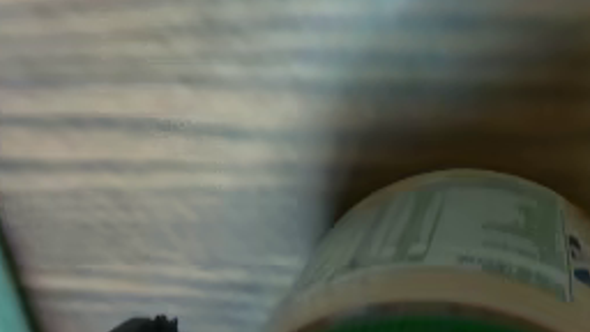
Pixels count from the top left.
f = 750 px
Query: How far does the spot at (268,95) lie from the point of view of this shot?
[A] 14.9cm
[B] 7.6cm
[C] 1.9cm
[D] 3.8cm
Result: [A] 14.9cm
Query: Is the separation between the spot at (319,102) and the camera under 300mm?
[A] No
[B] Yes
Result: [B] Yes
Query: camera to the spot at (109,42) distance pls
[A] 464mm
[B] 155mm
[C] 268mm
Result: [B] 155mm
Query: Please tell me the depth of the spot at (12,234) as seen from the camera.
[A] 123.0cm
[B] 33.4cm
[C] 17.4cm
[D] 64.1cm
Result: [C] 17.4cm
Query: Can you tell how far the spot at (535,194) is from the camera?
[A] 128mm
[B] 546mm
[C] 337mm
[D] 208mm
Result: [A] 128mm
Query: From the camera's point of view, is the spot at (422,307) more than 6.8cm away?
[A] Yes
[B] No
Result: [A] Yes
